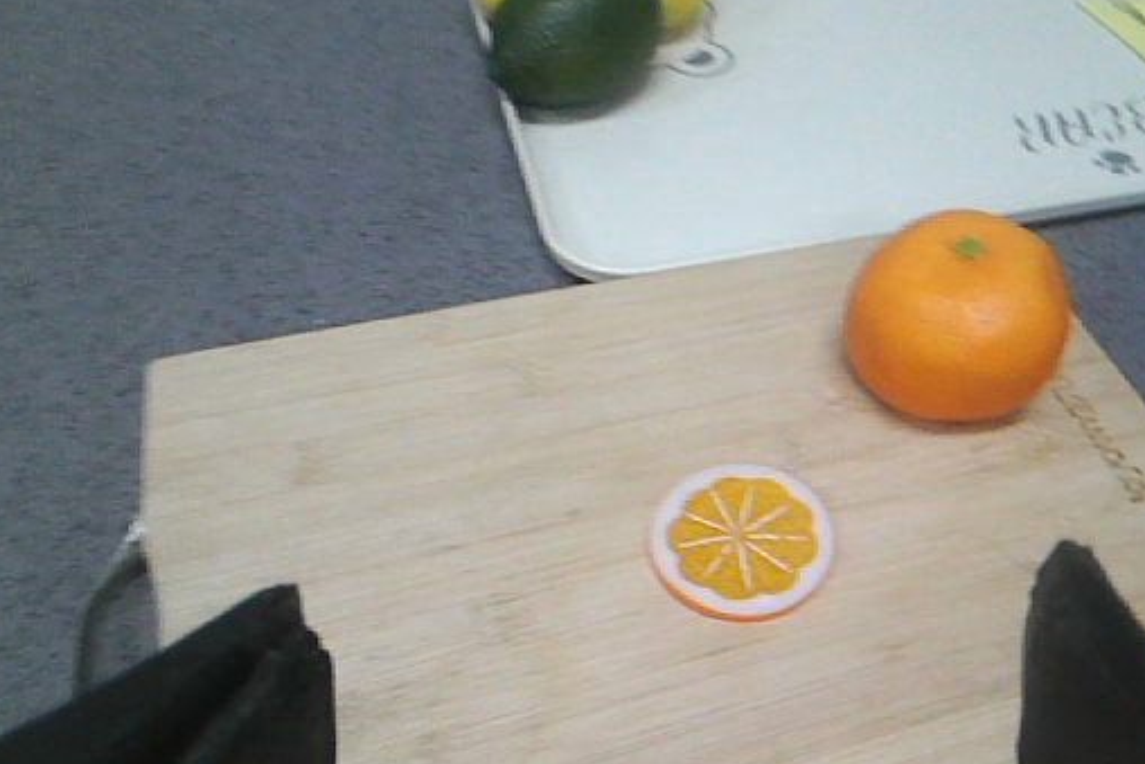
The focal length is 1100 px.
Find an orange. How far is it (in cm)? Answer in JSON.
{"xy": [956, 323], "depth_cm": 35.0}
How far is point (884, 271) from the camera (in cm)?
36.6
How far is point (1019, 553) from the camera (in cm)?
34.6
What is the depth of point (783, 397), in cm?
38.7
